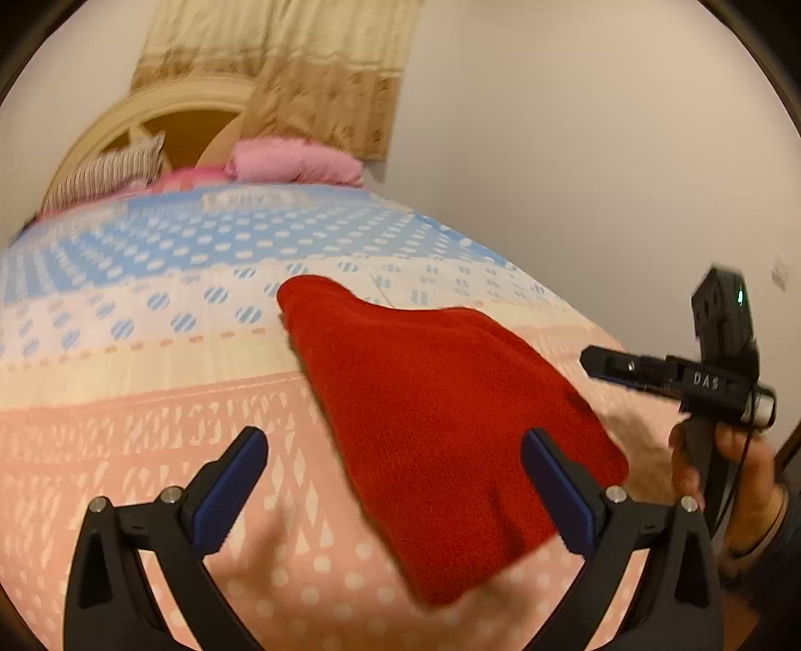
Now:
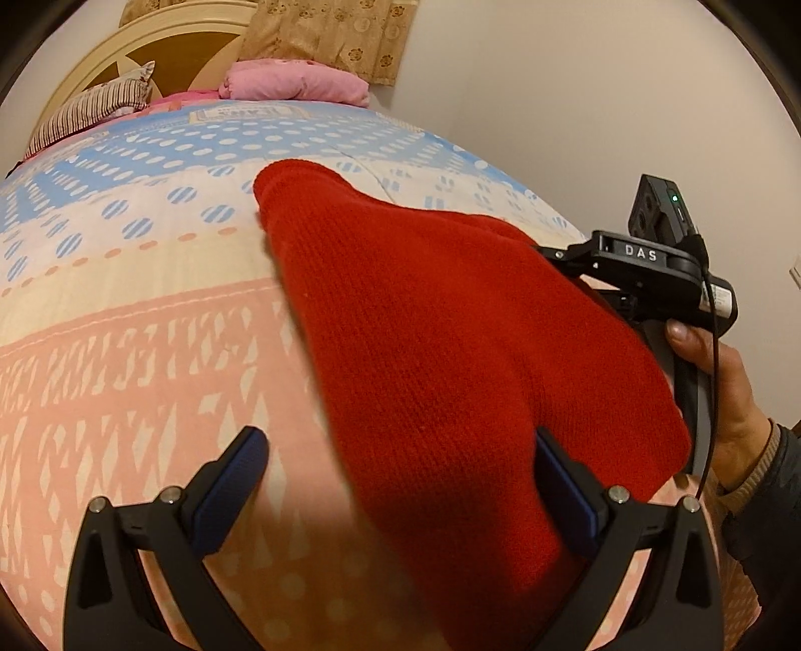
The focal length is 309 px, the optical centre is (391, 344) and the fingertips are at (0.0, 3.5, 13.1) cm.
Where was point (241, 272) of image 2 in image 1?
[274, 366]
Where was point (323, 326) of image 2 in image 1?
[340, 407]
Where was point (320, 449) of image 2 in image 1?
[339, 481]
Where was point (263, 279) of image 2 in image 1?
[292, 372]
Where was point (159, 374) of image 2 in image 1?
[225, 436]
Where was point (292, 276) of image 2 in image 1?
[315, 373]
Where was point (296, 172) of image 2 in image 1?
[311, 289]
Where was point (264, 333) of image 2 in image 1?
[297, 410]
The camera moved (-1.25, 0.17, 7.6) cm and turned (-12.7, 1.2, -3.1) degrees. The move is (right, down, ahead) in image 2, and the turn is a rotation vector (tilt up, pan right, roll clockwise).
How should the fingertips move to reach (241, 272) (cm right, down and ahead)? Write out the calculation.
In image 1: (274, 366)
Lens distortion: too large to triangulate
Depth by eye ≈ 16.7 cm
Right of the camera ≈ -9.1 cm
Down from the camera ≈ -4.3 cm
Offset = (right, down, depth) − fingertips = (-9.1, -4.3, 16.7) − (0.0, 3.5, 13.1) = (-9.1, -7.8, 3.6) cm
If I closed now, would that point be between the fingertips? no
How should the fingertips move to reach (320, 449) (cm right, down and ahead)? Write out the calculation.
In image 1: (339, 481)
Lens distortion: too large to triangulate
Depth by eye ≈ 11.2 cm
Right of the camera ≈ -2.8 cm
Down from the camera ≈ 4.1 cm
Offset = (right, down, depth) − fingertips = (-2.8, 4.1, 11.2) − (0.0, 3.5, 13.1) = (-2.8, 0.6, -1.9) cm
If I closed now, would that point be between the fingertips? maybe
